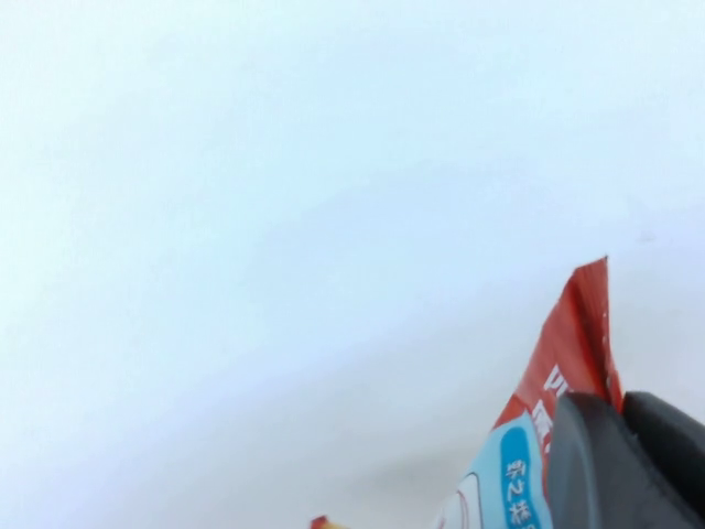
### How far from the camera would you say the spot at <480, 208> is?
Approximately 13.1 inches

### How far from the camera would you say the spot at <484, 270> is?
Approximately 13.2 inches

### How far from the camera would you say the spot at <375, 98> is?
Approximately 13.0 inches

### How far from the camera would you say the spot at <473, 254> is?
Approximately 13.1 inches

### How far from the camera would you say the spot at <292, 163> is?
Approximately 13.1 inches

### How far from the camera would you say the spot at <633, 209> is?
Approximately 13.1 inches

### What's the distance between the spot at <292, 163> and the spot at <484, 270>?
Approximately 4.3 inches

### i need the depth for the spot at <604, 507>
Approximately 3.0 inches

